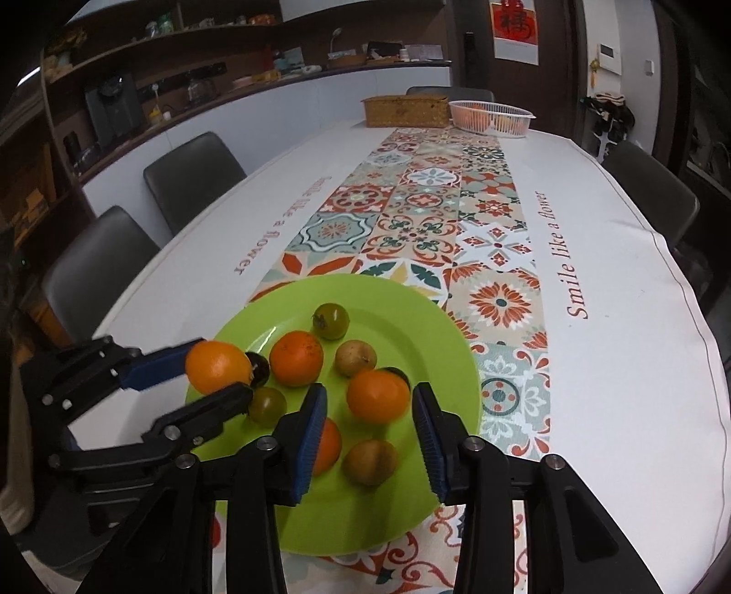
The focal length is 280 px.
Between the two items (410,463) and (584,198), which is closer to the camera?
(410,463)

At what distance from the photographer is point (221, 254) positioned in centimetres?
35.4

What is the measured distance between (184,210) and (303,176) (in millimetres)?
573

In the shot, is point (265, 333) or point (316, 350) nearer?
point (316, 350)

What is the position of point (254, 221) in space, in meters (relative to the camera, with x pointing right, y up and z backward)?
(-0.182, 0.147, -0.402)

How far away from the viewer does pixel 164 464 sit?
0.236 ft

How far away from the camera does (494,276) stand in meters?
0.26

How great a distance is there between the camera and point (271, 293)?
247 mm

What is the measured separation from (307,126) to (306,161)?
1203 millimetres

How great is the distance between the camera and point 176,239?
1.398ft

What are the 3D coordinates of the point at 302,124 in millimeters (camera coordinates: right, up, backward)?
(-408, 1159, -1393)

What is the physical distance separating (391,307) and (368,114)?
789mm

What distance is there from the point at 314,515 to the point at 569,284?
0.30m

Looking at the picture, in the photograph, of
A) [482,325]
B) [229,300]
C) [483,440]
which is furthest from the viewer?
[229,300]

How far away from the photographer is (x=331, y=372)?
205 millimetres

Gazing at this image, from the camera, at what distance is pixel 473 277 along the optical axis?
0.26 meters

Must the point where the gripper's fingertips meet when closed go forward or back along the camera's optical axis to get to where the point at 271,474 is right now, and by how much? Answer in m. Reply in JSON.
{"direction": "back", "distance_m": 0.064}

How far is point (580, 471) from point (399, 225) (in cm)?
31.6

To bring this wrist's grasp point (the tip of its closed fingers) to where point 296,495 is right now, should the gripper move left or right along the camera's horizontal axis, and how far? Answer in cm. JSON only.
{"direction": "left", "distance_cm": 2.1}

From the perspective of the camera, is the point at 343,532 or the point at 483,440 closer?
the point at 483,440

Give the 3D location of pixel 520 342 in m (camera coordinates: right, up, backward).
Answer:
(0.122, -0.023, -0.205)

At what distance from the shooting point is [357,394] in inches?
6.29

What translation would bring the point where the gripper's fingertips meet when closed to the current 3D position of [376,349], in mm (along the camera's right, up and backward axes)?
(4, 10, -83)

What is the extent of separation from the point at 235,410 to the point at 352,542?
0.09 metres

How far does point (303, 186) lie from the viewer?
46.5 cm

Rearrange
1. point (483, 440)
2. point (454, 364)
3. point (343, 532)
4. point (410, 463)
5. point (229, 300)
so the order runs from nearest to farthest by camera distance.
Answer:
point (483, 440) < point (343, 532) < point (410, 463) < point (454, 364) < point (229, 300)

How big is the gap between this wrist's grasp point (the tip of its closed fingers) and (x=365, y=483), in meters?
0.06
